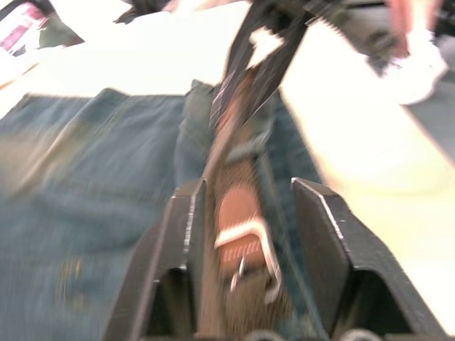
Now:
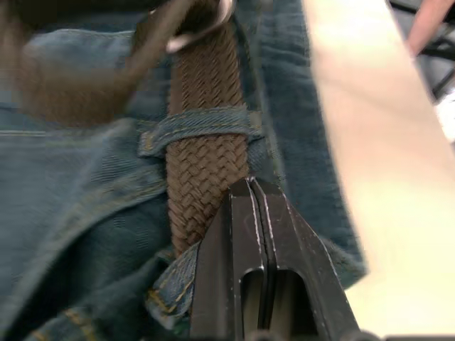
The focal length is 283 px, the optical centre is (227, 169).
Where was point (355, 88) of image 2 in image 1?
[388, 190]
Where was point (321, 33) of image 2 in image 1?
[336, 140]
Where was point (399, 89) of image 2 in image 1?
[425, 175]
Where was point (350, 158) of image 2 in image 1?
[415, 269]
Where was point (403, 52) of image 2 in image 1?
[411, 133]
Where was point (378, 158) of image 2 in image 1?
[439, 259]
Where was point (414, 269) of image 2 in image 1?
out of view
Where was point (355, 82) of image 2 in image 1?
[386, 184]
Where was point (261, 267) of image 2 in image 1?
moved
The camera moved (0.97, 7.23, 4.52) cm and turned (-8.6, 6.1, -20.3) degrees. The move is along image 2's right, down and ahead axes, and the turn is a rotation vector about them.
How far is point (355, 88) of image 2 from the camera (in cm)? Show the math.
In image 1: (388, 190)
Lens distortion: small
Corrected for the turn = (388, 190) rotated by (8.6, -6.1, 20.3) degrees = (340, 194)
Shift in y = 194 - 88 = 106 px
Pixels from centre = 194 - 169 = 25 px
Depth = (focal length * move down - pixels from centre * move ahead) / shift = (283 * 7.23 - 25 * 4.52) / 106 = (2046.09 - 113) / 106 = 1933.09 / 106 = 18.2 cm
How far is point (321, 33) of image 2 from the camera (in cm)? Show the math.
In image 1: (336, 140)
Lens distortion: small
Corrected for the turn = (336, 140) rotated by (8.6, -6.1, 20.3) degrees = (315, 133)
Shift in y = 133 - 33 = 100 px
Pixels from centre = 133 - 169 = -36 px
Depth = (focal length * move down - pixels from centre * move ahead) / shift = (283 * 7.23 - (-36) * 4.52) / 100 = (2046.09 - (-162.72)) / 100 = 2208.81 / 100 = 22.1 cm
